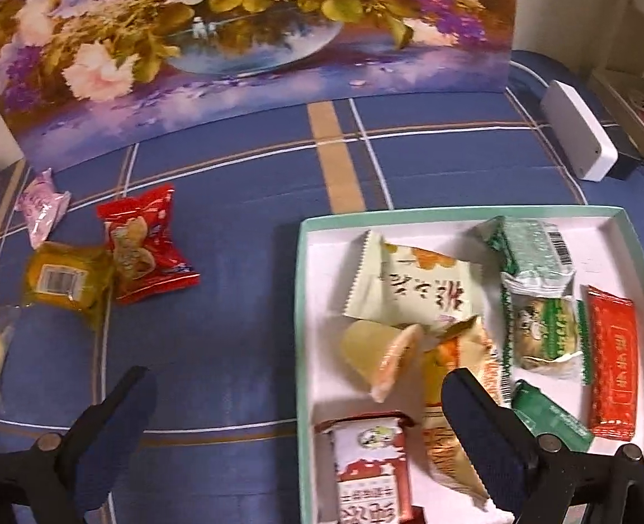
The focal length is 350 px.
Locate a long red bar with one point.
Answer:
(615, 366)

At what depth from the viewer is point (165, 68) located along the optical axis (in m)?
0.272

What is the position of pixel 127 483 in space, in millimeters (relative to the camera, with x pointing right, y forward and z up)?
(-134, 176, -157)

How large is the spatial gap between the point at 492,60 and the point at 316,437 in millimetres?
401

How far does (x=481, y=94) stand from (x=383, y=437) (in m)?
0.365

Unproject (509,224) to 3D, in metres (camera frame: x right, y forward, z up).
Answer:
(0.135, 0.219, 0.027)

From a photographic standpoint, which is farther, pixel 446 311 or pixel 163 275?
pixel 163 275

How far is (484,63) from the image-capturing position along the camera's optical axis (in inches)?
12.08

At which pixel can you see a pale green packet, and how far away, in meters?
(419,288), 0.211 meters

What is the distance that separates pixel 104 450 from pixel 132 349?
184mm

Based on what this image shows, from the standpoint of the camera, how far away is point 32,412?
7.73 inches

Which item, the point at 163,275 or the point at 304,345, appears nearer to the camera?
the point at 304,345

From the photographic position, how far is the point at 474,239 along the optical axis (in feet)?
0.808

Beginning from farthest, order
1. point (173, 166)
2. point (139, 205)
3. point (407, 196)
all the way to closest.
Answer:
1. point (173, 166)
2. point (407, 196)
3. point (139, 205)

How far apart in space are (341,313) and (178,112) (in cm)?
26.6

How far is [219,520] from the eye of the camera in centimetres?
16.7

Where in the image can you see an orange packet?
[439, 443]

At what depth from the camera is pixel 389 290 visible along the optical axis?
0.705 ft

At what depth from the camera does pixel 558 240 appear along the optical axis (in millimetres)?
202

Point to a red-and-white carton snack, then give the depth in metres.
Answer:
(372, 476), 0.157 metres

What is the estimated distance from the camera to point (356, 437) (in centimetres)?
16.7
